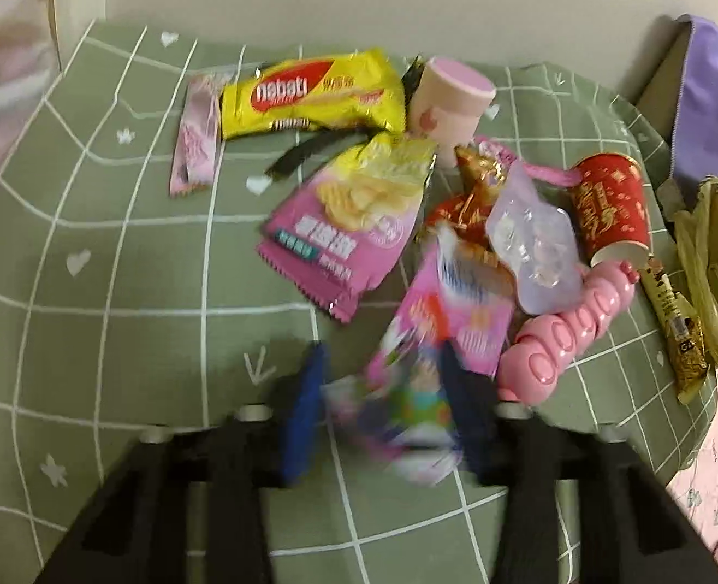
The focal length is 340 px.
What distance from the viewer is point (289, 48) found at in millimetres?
219

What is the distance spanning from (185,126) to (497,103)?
0.252 meters

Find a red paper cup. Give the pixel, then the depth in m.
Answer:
(609, 205), 0.187 m

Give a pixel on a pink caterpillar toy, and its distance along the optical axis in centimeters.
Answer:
(568,325), 14.4 centimeters

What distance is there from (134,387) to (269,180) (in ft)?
0.409

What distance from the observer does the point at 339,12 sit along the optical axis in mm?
204

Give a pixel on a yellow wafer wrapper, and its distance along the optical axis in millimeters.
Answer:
(312,93), 188 millimeters

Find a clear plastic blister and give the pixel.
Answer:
(535, 237)

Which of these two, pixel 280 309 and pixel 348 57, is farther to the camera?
pixel 348 57

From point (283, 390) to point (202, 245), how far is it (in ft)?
0.289

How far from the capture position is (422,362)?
121 millimetres

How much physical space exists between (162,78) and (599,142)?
38.7 cm

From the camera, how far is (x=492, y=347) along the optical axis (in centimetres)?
14.2

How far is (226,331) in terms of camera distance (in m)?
0.128

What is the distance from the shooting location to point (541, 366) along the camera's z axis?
0.130 meters

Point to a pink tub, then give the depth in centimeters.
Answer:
(448, 98), 17.6 centimeters

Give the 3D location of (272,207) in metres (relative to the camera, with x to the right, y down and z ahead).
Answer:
(-0.044, -0.042, 0.164)

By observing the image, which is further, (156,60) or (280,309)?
(156,60)

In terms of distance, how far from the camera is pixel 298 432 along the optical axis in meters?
0.078

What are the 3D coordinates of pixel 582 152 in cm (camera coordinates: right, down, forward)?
(21.0, -12.9, 24.5)

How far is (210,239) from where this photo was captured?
0.146 metres

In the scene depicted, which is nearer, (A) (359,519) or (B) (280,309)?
(A) (359,519)

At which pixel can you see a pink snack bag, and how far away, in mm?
(345, 226), 148 mm
